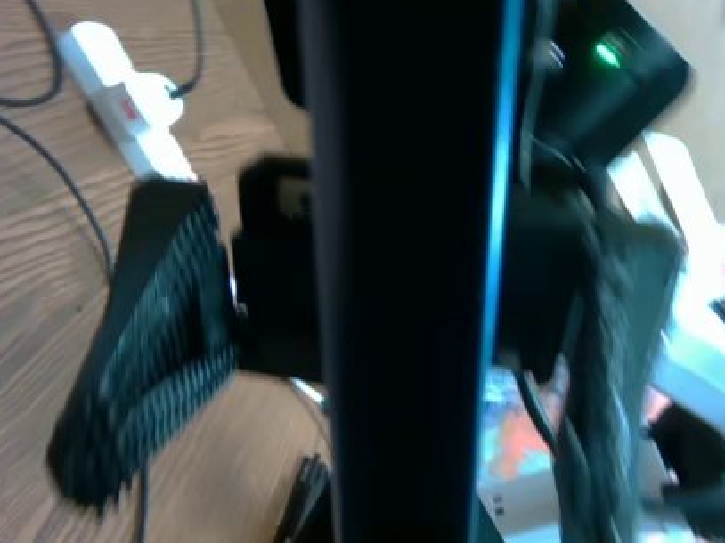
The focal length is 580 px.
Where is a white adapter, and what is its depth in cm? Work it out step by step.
Pixel: (139, 109)
Edges: (101, 123), (169, 80)
Apparent size = √((169 - 101)² + (123 - 80)²) = 80 px
Actual size ≈ 7.2 cm
Distance = focal length · actual size / apparent size = 580 · 7.2 / 80 = 52.2 cm
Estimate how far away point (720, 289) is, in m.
0.99
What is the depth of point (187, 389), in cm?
15.1
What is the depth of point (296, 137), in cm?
92.6
